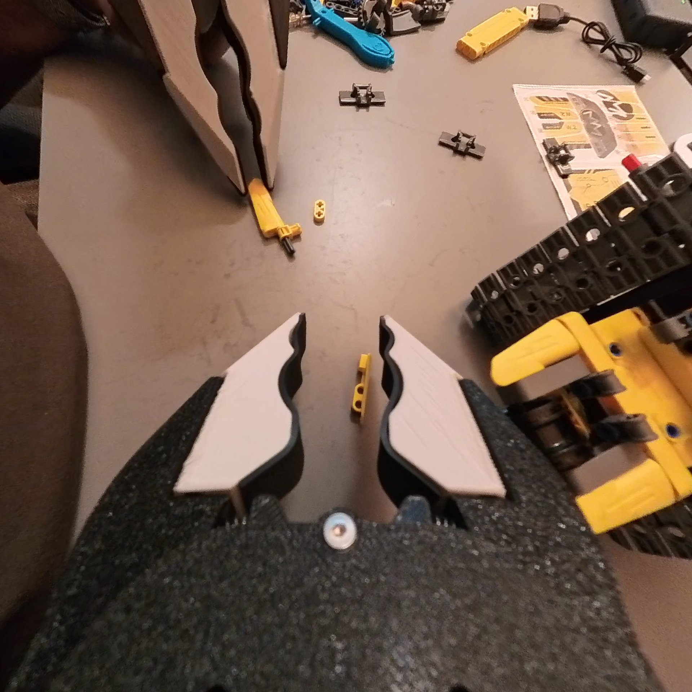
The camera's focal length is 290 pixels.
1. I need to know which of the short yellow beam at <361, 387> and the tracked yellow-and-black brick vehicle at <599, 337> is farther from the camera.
The short yellow beam.
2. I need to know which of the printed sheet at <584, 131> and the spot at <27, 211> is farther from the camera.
The printed sheet at <584, 131>.
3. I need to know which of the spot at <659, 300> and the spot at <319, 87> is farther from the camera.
The spot at <319, 87>.
